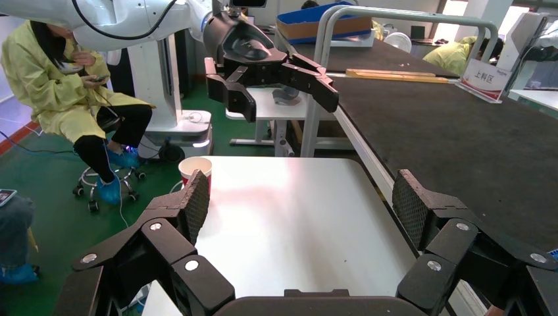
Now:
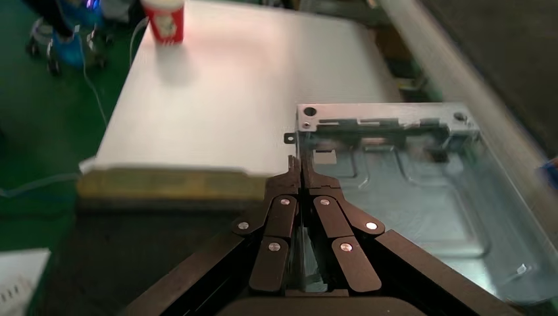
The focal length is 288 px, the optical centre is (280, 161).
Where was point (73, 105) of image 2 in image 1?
[106, 238]
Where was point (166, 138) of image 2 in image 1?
hidden
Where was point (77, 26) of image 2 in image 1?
[118, 170]
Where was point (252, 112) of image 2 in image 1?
[269, 256]
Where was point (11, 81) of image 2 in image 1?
[57, 220]
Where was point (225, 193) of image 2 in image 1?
out of view
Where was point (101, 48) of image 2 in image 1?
[134, 183]
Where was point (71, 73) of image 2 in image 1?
[107, 208]
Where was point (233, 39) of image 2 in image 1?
[250, 189]
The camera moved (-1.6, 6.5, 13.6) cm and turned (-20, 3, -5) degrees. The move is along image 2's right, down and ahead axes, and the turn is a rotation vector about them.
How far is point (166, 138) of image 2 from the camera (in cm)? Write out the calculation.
In image 1: hidden, so can't triangulate
Estimated depth ≈ 45.9 cm
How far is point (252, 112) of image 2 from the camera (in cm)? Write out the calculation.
In image 1: (269, 256)
Lens distortion: small
Corrected for the turn = (269, 256) rotated by (20, -3, 5) degrees = (251, 151)
Disparity in y = 151 − 112 = 39 px
Pixels from centre = 151 − 161 = -10 px
Depth = (focal length × move down − pixels from centre × move ahead) ÷ disparity = (288 × 6.5 − (-10) × 13.6) ÷ 39 = (1872 − (-136)) ÷ 39 = 2008 ÷ 39 = 51.5 cm
